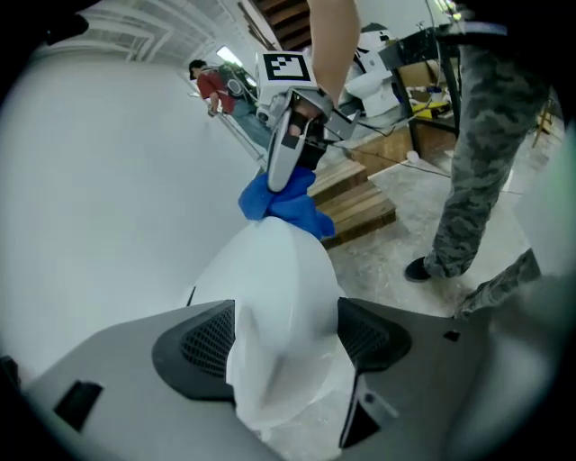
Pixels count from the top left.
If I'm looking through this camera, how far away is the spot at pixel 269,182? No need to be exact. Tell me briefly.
Depth: 0.17 m.
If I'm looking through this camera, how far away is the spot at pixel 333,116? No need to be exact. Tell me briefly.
Depth: 0.15 m.
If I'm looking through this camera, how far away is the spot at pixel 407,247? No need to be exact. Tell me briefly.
Depth: 0.56 m.
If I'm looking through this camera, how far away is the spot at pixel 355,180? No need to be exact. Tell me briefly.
Depth: 0.87 m.
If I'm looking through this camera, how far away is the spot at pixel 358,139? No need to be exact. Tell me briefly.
Depth: 0.92 m.
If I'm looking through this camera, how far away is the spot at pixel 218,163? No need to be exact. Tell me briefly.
Depth: 1.13 m.
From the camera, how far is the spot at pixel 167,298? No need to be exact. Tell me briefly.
Estimated at 0.45 m.
